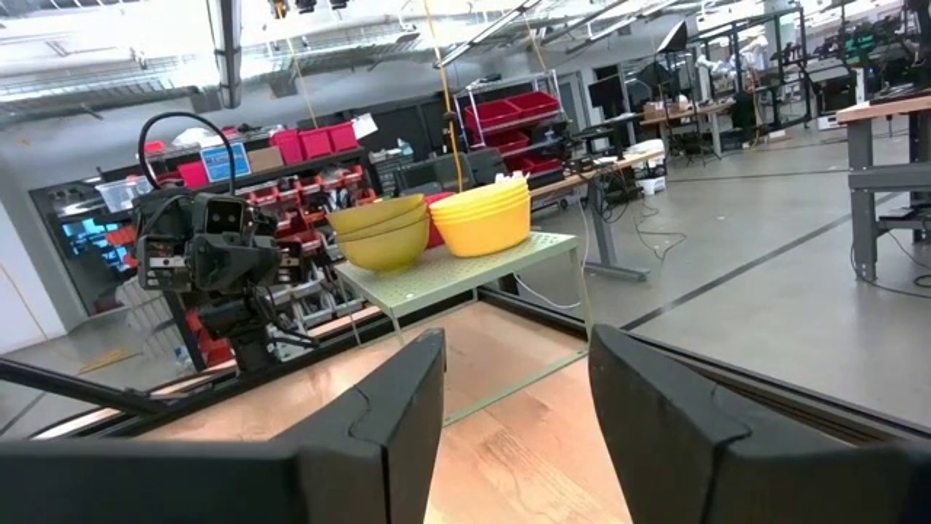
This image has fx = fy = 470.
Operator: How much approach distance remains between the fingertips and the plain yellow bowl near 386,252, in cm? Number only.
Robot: 40.2
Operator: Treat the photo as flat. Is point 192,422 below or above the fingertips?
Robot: below
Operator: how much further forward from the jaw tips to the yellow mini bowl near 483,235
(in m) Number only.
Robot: 0.364
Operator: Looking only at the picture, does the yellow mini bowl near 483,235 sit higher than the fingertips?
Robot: yes
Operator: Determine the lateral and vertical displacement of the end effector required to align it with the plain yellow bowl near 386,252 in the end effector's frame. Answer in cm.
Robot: 10.2 left, 11.7 down
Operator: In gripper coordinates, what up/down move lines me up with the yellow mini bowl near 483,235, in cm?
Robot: 8.5 down
